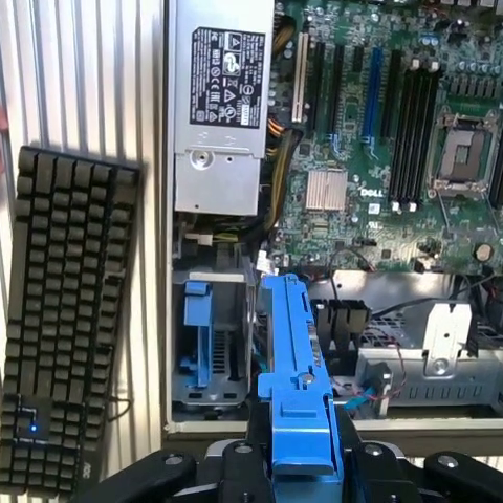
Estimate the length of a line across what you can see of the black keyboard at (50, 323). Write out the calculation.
Actual span ≈ 12.5 cm
Edges: (8, 320), (117, 329)
Span in the image = √((117 - 8)² + (329 - 320)²) = 109 px
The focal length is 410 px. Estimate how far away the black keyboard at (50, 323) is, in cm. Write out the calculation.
Distance = focal length × actual span / span in the image = 410 × 12.5 / 109 = 47.0 cm
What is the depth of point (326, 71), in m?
0.439
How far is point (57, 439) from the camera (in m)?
0.522
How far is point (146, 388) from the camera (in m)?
0.545
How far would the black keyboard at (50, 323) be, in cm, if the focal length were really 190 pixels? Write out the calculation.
Distance = focal length × actual span / span in the image = 190 × 12.5 / 109 = 21.8 cm
